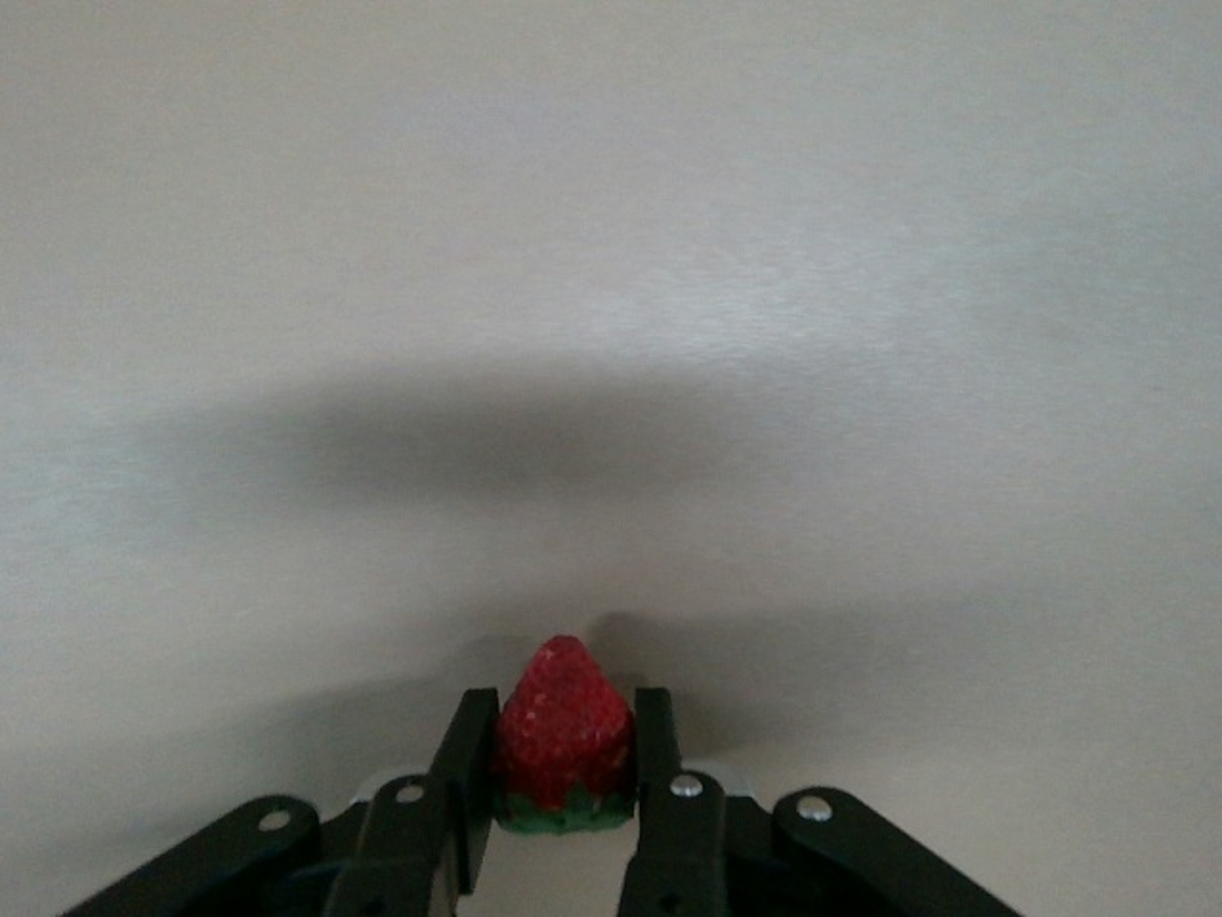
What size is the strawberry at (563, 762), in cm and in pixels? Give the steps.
True span ≈ 3.6 cm
Endpoints: (563, 637), (563, 831)
Span in pixels = 831 − 637 = 194 px
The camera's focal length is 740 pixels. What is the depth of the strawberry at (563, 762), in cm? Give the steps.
Depth = focal length × true span / span in pixels = 740 × 3.6 / 194 = 13.7 cm
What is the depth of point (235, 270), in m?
0.15
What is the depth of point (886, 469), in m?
0.16
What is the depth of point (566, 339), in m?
0.15
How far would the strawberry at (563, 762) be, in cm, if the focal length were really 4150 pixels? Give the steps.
Depth = focal length × true span / span in pixels = 4150 × 3.6 / 194 = 77.0 cm
